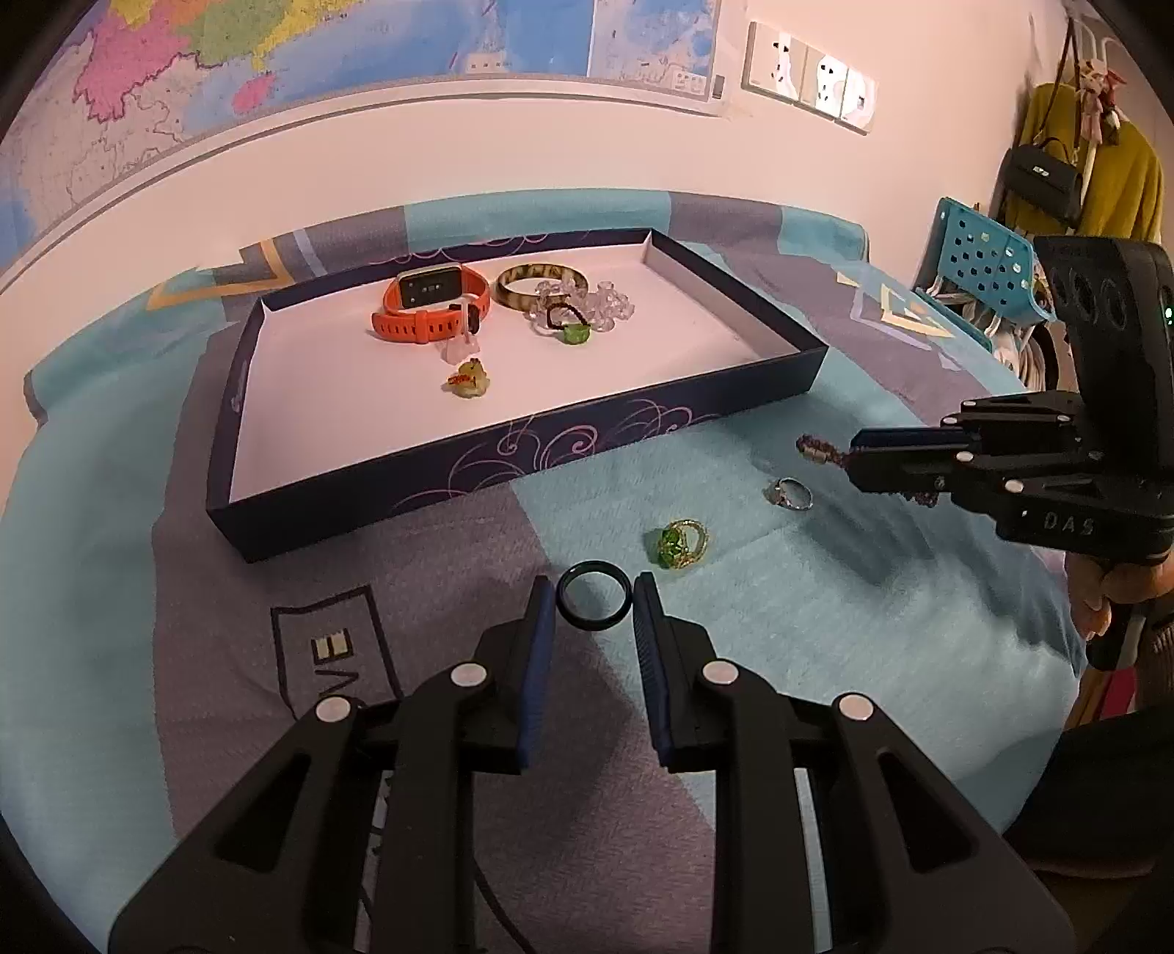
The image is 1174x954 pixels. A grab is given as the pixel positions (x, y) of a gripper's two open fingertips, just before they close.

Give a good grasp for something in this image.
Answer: [[440, 376], [505, 395]]

